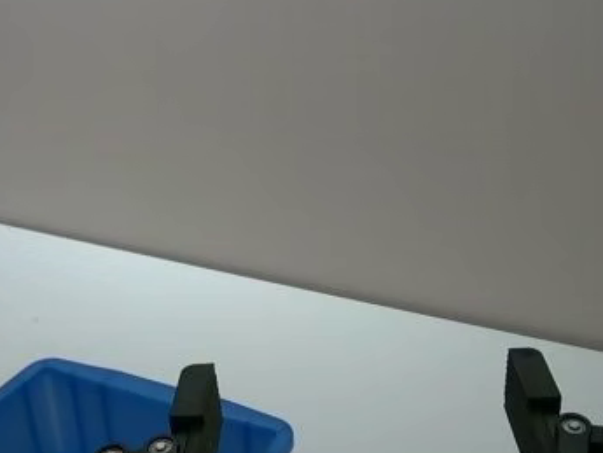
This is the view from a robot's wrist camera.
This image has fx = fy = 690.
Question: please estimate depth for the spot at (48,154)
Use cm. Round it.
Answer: 73

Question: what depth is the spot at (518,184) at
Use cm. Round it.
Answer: 54

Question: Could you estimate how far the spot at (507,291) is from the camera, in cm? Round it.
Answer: 58

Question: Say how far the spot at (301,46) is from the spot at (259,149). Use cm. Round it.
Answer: 10

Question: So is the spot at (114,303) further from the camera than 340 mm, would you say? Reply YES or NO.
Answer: YES.

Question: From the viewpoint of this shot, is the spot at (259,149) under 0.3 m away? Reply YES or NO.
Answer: NO.

